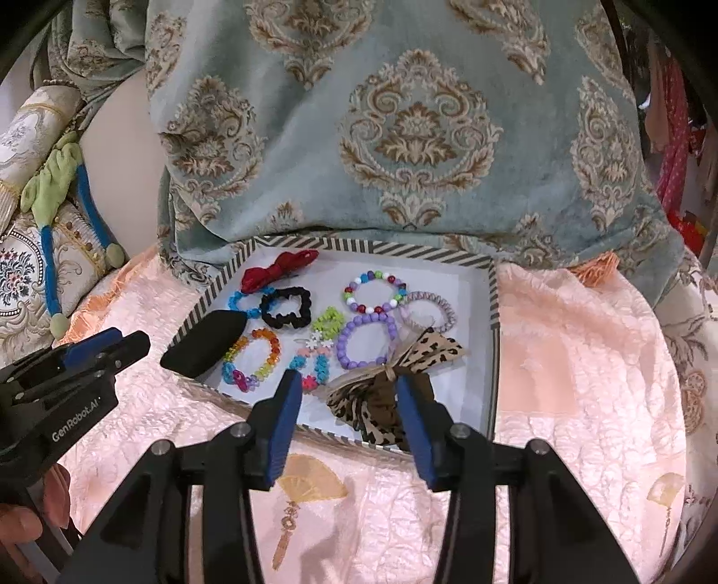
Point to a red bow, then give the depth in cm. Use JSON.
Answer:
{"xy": [274, 270], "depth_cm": 33.5}

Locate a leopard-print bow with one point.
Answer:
[395, 387]

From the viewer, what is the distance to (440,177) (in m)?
0.302

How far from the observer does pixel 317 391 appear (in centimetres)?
24.0

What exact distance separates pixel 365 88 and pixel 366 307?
11.33 inches

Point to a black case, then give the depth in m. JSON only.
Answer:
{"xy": [204, 344], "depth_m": 0.256}

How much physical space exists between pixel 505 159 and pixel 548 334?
0.217m

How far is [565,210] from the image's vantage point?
0.890 ft

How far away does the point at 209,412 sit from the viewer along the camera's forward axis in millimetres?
233

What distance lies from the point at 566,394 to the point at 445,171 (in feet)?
0.940

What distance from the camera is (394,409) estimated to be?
0.651 ft

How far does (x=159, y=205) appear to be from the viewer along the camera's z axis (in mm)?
402

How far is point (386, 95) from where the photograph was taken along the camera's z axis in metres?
0.275

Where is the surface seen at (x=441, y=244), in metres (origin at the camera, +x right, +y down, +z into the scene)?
(0.116, -0.077, 0.316)

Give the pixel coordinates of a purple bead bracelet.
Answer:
(366,342)

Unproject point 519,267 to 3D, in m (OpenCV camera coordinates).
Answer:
(0.201, -0.045, 0.272)

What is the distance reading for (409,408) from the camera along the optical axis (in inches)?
3.86

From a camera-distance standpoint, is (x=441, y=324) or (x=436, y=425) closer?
(x=436, y=425)

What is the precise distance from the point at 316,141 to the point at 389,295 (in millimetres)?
230

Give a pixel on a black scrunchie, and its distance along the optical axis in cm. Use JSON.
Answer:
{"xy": [287, 308], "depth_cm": 32.0}

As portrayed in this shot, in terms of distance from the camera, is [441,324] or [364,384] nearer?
[364,384]

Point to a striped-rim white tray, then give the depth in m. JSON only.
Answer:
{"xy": [494, 297], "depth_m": 0.248}

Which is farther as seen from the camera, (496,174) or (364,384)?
(496,174)
